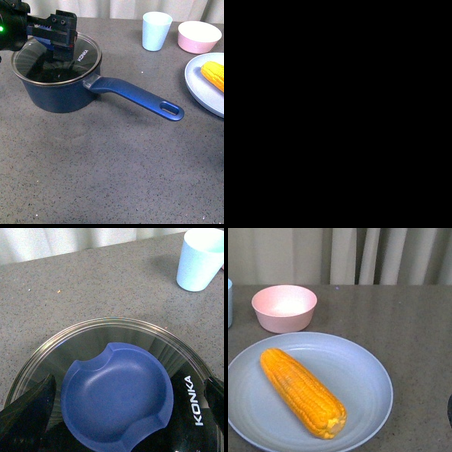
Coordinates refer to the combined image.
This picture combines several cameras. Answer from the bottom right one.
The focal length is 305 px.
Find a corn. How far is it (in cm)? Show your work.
Location: (304, 391)
Opposite edges: (287, 406), (315, 377)
Size in pixels = √((315 − 287)² + (406 − 377)²) = 40 px
True size ≈ 4.9 cm
Depth = focal length × true size ÷ size in pixels = 305 × 4.9 ÷ 40 = 37.4 cm
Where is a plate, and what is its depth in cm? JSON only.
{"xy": [365, 375], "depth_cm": 43.9}
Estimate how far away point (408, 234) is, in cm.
67.6
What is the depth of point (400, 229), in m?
0.647
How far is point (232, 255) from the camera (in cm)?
72.2
